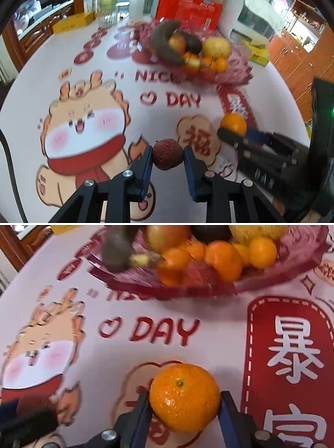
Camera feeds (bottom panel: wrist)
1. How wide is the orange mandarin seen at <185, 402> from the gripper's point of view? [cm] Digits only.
4.1
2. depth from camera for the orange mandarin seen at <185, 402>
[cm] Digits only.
10.0
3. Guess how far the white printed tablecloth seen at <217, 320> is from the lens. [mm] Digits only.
198
